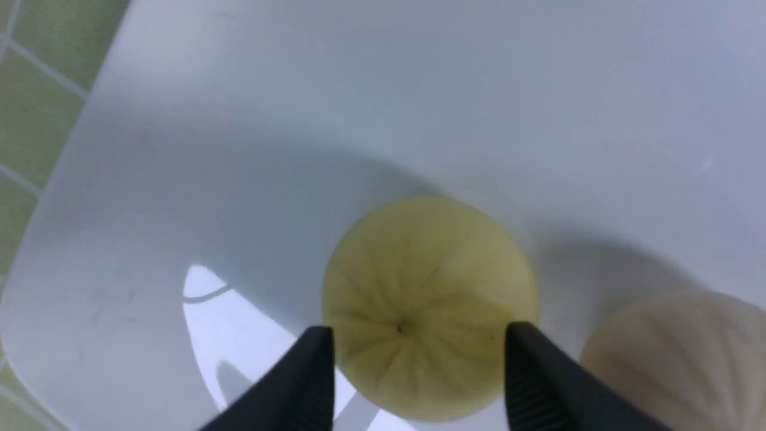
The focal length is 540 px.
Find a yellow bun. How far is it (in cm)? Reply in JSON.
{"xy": [429, 277], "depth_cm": 12.3}
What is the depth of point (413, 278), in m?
0.124
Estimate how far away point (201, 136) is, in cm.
17.0
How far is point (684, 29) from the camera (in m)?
0.132
